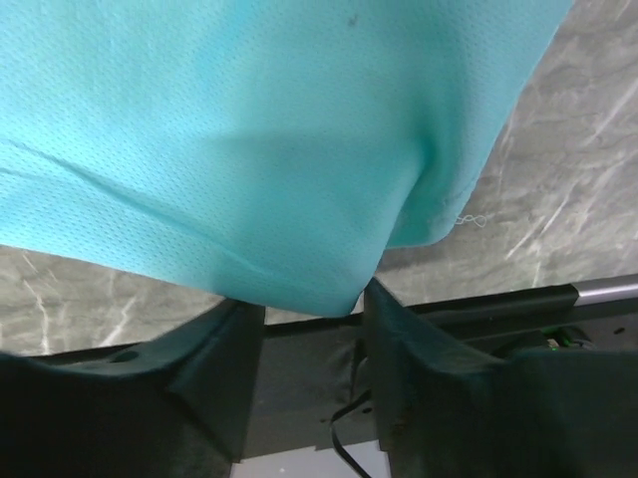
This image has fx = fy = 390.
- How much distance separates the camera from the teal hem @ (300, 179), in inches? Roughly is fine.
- around 4in
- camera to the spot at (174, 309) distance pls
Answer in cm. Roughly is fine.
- around 15cm
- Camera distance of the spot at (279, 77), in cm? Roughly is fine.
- around 10cm
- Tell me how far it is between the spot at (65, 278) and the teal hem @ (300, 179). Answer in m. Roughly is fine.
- around 0.09m
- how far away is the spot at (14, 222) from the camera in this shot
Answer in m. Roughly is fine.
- around 0.10m
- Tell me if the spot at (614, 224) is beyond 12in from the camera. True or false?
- false
